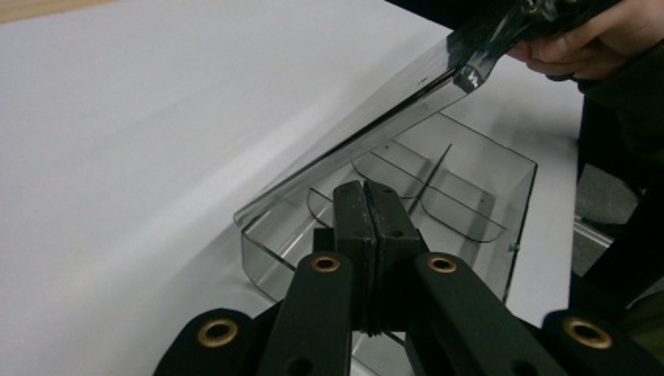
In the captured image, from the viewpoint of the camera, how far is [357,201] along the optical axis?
0.097 metres

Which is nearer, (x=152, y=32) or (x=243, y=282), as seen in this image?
(x=243, y=282)

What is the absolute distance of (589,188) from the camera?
1.416 m

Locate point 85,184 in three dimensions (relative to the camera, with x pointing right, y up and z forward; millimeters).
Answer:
(-155, 3, 212)

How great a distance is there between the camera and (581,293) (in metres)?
0.359

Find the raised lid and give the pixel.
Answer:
(376,118)

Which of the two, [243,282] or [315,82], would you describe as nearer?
[243,282]

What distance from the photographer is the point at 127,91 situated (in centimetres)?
27.7

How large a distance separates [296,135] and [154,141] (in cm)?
10.7

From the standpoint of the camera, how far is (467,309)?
5.9 cm

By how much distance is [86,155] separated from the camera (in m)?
0.226

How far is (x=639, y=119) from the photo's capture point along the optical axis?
0.311m

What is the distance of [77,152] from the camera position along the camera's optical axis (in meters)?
0.227

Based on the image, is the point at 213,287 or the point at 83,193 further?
the point at 83,193

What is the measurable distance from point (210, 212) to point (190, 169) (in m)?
0.040

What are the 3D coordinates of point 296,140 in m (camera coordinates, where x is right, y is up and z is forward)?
(-0.029, 0.039, 0.279)

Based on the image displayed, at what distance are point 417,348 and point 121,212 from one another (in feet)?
0.649

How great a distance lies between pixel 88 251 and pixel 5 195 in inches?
2.57
